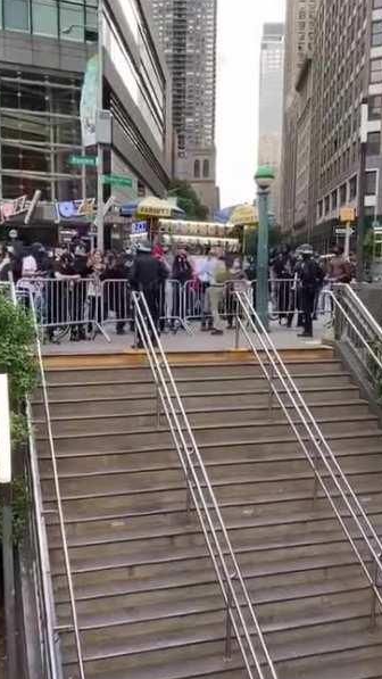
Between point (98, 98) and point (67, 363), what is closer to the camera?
point (67, 363)

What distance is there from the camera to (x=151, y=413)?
825cm

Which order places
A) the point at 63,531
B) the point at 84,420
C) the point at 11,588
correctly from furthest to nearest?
the point at 84,420, the point at 63,531, the point at 11,588

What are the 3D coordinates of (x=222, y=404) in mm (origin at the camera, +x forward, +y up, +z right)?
(8712, -865, 416)

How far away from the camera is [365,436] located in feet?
27.9

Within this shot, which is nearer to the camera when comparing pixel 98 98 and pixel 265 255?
pixel 265 255

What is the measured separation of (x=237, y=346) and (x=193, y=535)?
13.8 feet

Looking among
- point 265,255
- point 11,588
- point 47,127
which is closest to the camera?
point 11,588

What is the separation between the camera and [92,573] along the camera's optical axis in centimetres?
599

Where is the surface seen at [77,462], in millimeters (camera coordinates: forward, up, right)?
(7300, -1374, -1265)

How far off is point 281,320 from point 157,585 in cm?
984

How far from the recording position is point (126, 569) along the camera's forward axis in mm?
6087

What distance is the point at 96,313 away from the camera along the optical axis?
39.6 ft

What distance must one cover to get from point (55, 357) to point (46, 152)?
28379 mm

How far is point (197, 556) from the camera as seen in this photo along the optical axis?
635cm

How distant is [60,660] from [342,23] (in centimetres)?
8710

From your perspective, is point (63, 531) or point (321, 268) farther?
point (321, 268)

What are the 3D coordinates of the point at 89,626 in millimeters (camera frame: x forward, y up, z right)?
(5468, -2424, -861)

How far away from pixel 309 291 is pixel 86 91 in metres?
11.9

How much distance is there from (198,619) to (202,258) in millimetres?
10565

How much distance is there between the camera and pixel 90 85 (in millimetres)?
20665

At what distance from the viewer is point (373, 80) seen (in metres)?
64.8

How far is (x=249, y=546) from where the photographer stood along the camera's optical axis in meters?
6.58
